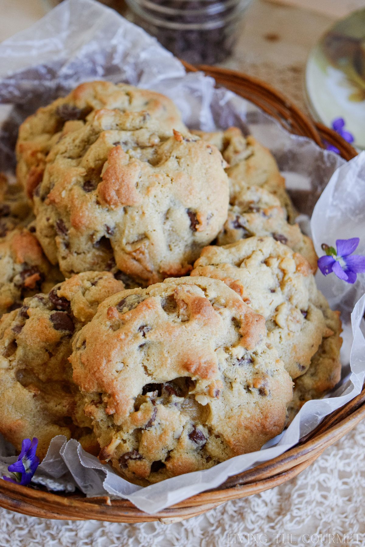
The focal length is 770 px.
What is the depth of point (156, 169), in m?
0.303
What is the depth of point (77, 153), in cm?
32.0
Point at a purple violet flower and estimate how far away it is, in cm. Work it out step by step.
Position in the image: (341, 132)
Opposite edges: (335, 151), (342, 117)
Size in pixels = sqrt((342 - 335)^2 + (151 - 117)^2) = 35 px
Physical size: about 1.8 cm
Depth = focal length * physical size / size in pixels = 770 * 1.8 / 35 = 39.6 cm
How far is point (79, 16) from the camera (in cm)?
40.9
